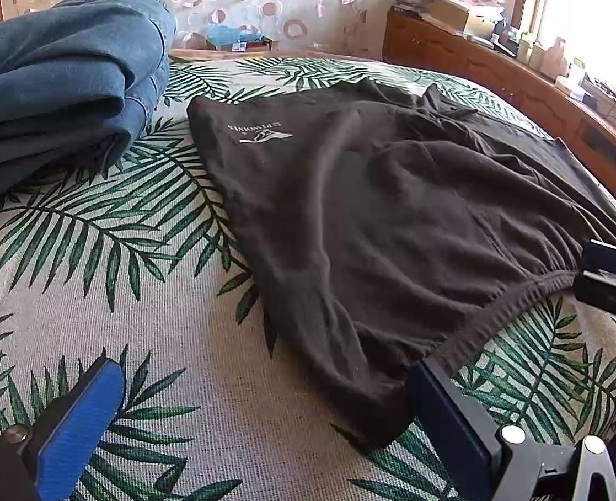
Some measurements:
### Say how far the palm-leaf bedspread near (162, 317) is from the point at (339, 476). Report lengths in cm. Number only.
8.8

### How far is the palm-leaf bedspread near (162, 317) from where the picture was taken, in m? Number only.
0.123

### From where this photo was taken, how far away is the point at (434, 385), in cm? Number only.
9.0

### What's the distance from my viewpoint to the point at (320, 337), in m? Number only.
0.118

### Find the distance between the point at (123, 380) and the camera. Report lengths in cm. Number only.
9.8

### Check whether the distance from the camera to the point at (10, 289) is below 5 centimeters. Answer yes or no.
no

